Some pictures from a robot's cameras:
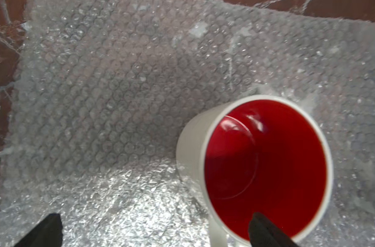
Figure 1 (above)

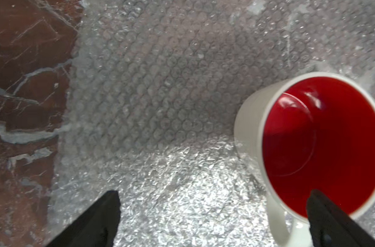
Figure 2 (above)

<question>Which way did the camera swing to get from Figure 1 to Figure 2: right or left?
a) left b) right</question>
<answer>a</answer>
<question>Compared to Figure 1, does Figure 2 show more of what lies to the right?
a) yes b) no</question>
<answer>b</answer>
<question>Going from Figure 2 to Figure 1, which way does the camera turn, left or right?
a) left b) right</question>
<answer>b</answer>
